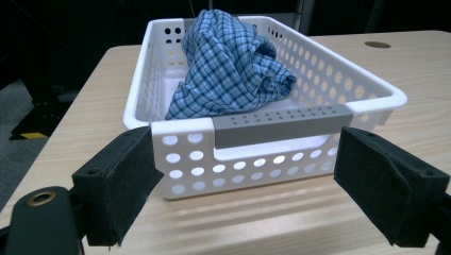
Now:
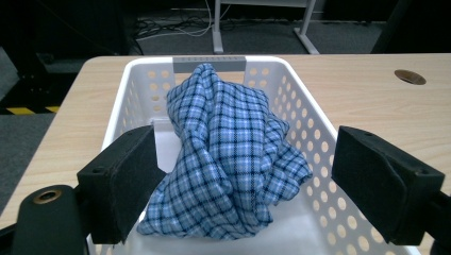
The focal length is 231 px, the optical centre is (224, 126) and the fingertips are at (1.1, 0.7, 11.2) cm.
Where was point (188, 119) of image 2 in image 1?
[200, 29]
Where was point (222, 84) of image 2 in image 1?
[222, 11]
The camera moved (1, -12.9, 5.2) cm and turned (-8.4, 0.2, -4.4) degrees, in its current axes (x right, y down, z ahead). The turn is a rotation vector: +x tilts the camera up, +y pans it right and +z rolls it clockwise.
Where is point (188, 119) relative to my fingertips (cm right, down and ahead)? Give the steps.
Match in image 1: (200, 29)
Lens distortion: small
Corrected for the turn = (200, 29) rotated by (8.4, -0.2, 4.4) degrees = (207, -16)
Shift in y = -16 - 119 = -135 px
Pixels from centre = -16 - 126 = -142 px
Depth = (focal length * move down - pixels from centre * move ahead) / shift = (231 * (-12.9) - (-142) * 5.2) / (-135) = (-2979.9 - (-738.4)) / (-135) = -2241.5 / (-135) = 16.6 cm
Right of the camera = (x - centre x) * depth / focal length = (188 - 224) * 16.6 / 231 = -2.6 cm
Down from the camera = (y - centre y) * depth / focal length = (119 - 126) * 16.6 / 231 = -0.5 cm
Offset = (right, down, depth) - fingertips = (-2.6, -0.5, 16.6) - (1.1, 0.7, 11.2) = (-3.7, -1.2, 5.4) cm
Between the fingers? no
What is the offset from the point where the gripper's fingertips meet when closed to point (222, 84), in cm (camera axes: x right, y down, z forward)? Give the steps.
Match in image 1: (222, 11)
Lens distortion: small
Corrected for the turn = (222, 11) rotated by (8.4, -0.2, 4.4) degrees = (232, -35)
Shift in y = -35 - 84 = -119 px
Pixels from centre = -35 - 126 = -161 px
Depth = (focal length * move down - pixels from centre * move ahead) / shift = (231 * (-12.9) - (-161) * 5.2) / (-119) = (-2979.9 - (-837.2)) / (-119) = -2142.7 / (-119) = 18.0 cm
Right of the camera = (x - centre x) * depth / focal length = (222 - 224) * 18.0 / 231 = -0.2 cm
Down from the camera = (y - centre y) * depth / focal length = (84 - 126) * 18.0 / 231 = -3.3 cm
Offset = (right, down, depth) - fingertips = (-0.2, -3.3, 18.0) - (1.1, 0.7, 11.2) = (-1.3, -4.0, 6.8) cm
Between the fingers? no
